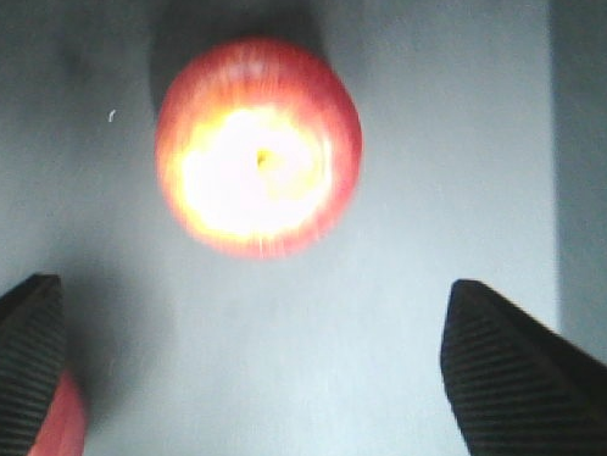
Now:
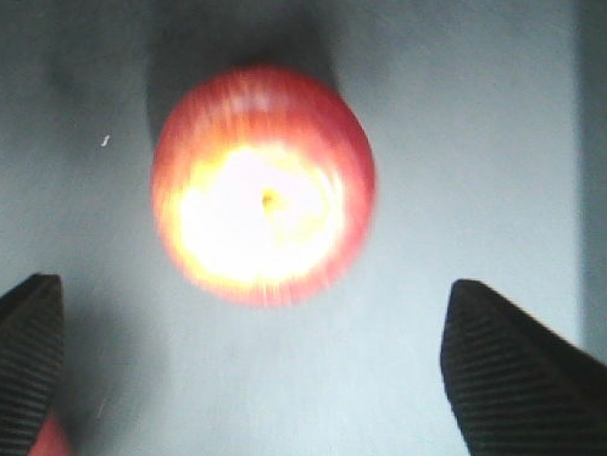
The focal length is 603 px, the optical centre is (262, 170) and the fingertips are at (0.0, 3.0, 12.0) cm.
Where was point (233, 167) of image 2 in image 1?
[231, 128]
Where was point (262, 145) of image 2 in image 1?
[256, 108]
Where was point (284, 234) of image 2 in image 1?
[278, 190]
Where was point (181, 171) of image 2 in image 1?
[182, 133]
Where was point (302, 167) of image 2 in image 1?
[293, 127]
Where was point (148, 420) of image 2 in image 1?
[155, 376]
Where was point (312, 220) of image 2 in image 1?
[303, 176]
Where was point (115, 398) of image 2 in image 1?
[123, 356]
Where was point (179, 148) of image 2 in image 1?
[181, 112]
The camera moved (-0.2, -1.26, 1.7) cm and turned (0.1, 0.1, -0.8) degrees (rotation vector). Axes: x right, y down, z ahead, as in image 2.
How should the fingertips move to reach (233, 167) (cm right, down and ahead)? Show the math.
Match in image 1: (231, 128)
Lens distortion: small
Without the rotation = (231, 128) rotated by (-0.1, -0.1, 0.8) degrees = (231, 129)
Parallax in y = 129 − 167 = -38 px
Pixels from centre = 129 − 170 = -41 px
Depth = (focal length × move down − pixels from centre × move ahead) ÷ parallax = (603 × (-1.26) − (-41) × 1.7) ÷ (-38) = (-759.78 − (-69.7)) ÷ (-38) = -690.08 ÷ (-38) = 18.2 cm
Right of the camera = (x − centre x) × depth ÷ focal length = (233 − 262) × 18.2 ÷ 603 = -0.9 cm
Down from the camera = (y − centre y) × depth ÷ focal length = (167 − 170) × 18.2 ÷ 603 = -0.1 cm
From the fingertips = (right, down, depth) − fingertips = (-0.9, -0.1, 18.2) − (0.0, 3.0, 12.0) = (-0.9, -3.1, 6.2) cm
Would the fingertips close on that exact spot? no
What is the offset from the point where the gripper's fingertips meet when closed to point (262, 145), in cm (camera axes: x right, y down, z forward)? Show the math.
Match in image 1: (256, 108)
Lens distortion: small
Without the rotation = (256, 108) rotated by (-0.1, -0.1, 0.8) degrees = (256, 109)
Parallax in y = 109 − 145 = -36 px
Pixels from centre = 109 − 170 = -61 px
Depth = (focal length × move down − pixels from centre × move ahead) ÷ parallax = (603 × (-1.26) − (-61) × 1.7) ÷ (-36) = (-759.78 − (-103.7)) ÷ (-36) = -656.08 ÷ (-36) = 18.2 cm
Right of the camera = (x − centre x) × depth ÷ focal length = (262 − 262) × 18.2 ÷ 603 = 0.0 cm
Down from the camera = (y − centre y) × depth ÷ focal length = (145 − 170) × 18.2 ÷ 603 = -0.8 cm
From the fingertips = (right, down, depth) − fingertips = (0.0, -0.8, 18.2) − (0.0, 3.0, 12.0) = (0.0, -3.8, 6.2) cm
Would the fingertips close on that exact spot? no
